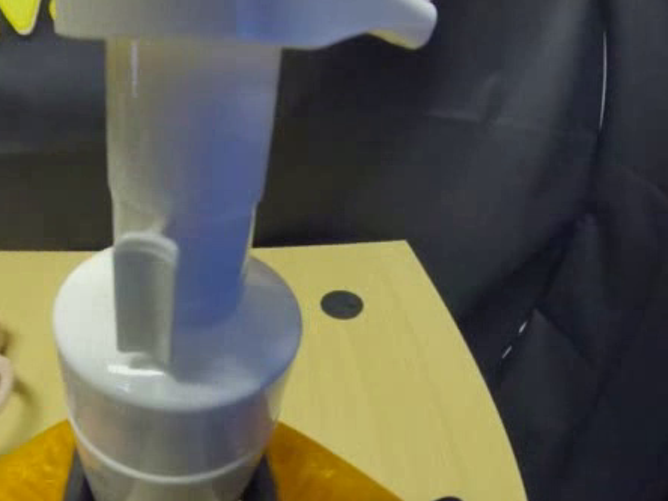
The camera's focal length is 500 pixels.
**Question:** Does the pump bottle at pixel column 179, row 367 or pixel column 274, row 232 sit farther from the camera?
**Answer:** pixel column 274, row 232

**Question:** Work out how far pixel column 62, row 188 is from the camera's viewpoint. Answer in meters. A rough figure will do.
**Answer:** roughly 0.61 m

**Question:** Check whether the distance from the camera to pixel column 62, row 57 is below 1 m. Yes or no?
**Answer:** yes

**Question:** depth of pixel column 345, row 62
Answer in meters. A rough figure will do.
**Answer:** roughly 0.58 m

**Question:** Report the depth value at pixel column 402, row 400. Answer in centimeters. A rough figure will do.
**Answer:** roughly 47 cm

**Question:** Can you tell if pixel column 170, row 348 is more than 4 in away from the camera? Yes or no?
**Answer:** no

